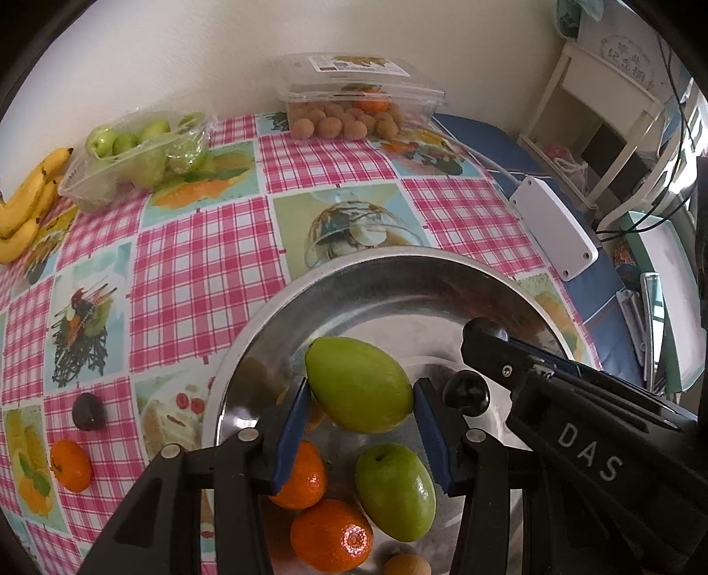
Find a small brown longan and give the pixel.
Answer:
(407, 565)

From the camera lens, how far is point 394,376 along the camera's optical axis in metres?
0.11

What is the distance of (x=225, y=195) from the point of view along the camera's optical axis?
0.638 feet

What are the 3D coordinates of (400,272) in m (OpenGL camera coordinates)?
(0.025, 0.023, -0.161)

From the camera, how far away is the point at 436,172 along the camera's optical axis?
249mm

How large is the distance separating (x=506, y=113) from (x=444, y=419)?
570mm

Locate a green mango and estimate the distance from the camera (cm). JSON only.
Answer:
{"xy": [359, 384], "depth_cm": 10.2}

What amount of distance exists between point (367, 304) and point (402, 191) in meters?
0.13

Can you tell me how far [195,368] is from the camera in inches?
5.45

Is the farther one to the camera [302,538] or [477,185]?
[477,185]

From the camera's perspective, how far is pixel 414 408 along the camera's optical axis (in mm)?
113

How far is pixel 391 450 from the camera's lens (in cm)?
11.4

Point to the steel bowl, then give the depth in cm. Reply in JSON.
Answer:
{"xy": [398, 274], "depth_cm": 16.1}

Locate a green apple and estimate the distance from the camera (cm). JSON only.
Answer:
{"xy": [394, 485], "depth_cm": 10.1}

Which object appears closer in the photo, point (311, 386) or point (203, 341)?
point (311, 386)

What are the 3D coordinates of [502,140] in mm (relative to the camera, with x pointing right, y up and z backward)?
(249, 297, -357)

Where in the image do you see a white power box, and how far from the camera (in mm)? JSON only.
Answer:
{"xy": [552, 228], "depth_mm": 217}

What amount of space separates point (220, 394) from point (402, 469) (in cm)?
8.8

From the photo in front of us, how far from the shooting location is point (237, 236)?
7.11 inches

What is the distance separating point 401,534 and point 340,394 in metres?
0.08

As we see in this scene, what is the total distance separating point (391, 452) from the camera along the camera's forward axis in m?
0.11

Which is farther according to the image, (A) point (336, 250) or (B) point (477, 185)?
(B) point (477, 185)

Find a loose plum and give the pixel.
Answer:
[87, 410]
